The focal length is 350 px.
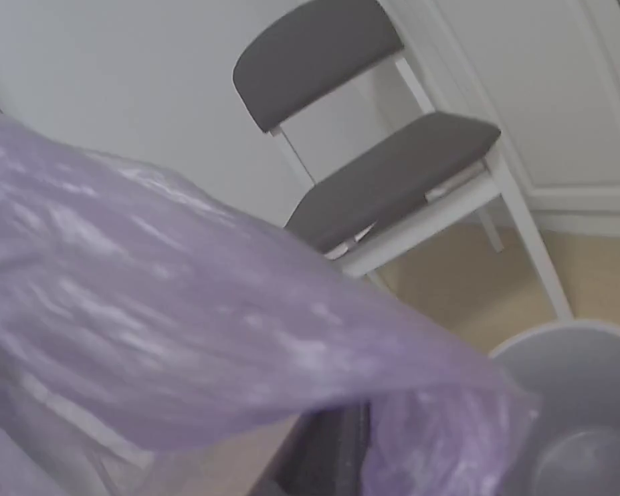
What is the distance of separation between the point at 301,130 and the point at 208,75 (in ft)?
1.19

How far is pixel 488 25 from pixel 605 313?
591 mm

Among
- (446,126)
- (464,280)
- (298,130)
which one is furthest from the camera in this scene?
(298,130)

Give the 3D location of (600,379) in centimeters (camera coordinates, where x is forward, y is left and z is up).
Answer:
(32.6, -33.8, -17.6)

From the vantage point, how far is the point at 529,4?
404 millimetres

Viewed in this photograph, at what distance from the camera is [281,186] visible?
3.863ft

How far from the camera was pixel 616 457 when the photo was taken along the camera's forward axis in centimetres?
33.5

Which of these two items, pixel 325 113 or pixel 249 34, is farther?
pixel 325 113

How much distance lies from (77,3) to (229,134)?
2.165 ft

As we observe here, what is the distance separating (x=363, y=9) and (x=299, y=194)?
2.203 feet

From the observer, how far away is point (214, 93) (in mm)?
1037

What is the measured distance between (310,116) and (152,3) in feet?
2.15

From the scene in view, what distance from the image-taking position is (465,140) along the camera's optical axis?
0.41 meters

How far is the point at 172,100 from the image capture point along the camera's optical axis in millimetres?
1003

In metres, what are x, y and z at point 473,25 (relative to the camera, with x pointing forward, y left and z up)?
(0.524, -0.306, 0.420)

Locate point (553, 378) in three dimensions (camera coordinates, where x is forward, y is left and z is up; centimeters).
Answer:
(36.8, -29.7, -17.8)

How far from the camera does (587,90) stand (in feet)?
1.41

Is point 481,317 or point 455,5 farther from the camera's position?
point 481,317

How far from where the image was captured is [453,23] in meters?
0.56

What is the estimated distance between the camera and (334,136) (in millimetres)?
1195

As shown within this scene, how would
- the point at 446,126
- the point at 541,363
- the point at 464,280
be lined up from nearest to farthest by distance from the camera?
1. the point at 541,363
2. the point at 446,126
3. the point at 464,280

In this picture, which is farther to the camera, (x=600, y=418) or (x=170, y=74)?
(x=170, y=74)
